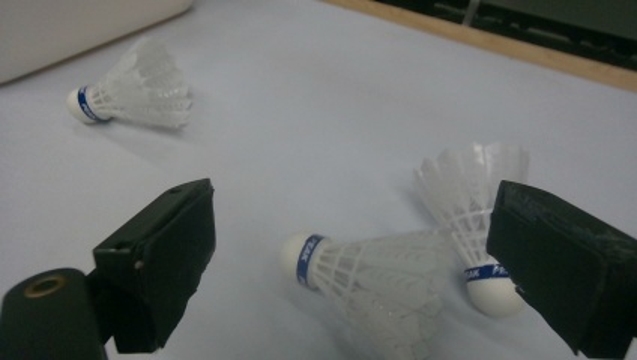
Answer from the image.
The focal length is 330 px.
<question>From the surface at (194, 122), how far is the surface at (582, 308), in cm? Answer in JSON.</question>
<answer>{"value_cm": 25.1}</answer>
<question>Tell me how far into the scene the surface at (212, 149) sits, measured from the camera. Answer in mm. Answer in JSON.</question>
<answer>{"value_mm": 236}</answer>
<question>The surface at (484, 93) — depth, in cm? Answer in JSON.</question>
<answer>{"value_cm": 30.0}</answer>
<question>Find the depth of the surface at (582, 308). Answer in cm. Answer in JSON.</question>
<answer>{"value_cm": 6.2}</answer>
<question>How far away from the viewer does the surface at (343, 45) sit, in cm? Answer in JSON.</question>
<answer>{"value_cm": 34.6}</answer>
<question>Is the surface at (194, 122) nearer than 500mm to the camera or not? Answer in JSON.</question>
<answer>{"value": true}</answer>
